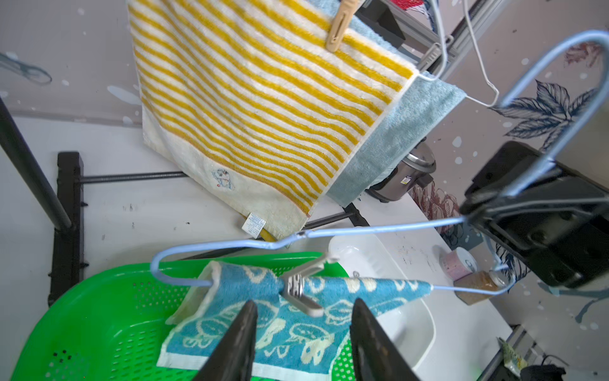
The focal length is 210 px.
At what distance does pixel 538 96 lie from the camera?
577 millimetres

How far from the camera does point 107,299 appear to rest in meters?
0.24

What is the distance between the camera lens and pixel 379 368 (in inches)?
2.47

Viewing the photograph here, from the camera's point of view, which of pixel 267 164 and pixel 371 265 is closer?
pixel 267 164

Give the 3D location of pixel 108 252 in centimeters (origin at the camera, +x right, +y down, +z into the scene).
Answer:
(-30.3, 9.7, 33.3)

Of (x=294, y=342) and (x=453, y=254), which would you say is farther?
(x=453, y=254)

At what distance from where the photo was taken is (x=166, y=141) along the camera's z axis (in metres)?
0.37

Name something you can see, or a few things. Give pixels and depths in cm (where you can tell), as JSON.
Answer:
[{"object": "pale-blue wire hanger", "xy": [379, 229]}, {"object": "teal-blue towel", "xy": [297, 329], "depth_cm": 22.8}, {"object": "grey clothespin", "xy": [294, 286], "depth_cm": 16.2}]

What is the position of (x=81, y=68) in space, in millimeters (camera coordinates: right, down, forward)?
(-445, -220, 427)

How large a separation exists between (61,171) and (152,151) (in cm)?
14.8

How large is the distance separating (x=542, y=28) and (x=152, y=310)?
105.3 cm

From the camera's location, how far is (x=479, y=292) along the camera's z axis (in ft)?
1.85

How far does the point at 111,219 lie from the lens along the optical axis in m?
0.36

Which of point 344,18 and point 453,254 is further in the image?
point 453,254

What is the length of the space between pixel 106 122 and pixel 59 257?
0.34 m

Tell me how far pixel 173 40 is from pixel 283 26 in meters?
0.16

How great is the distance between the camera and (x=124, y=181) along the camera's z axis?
41.1 centimetres

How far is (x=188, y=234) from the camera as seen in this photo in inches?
15.75
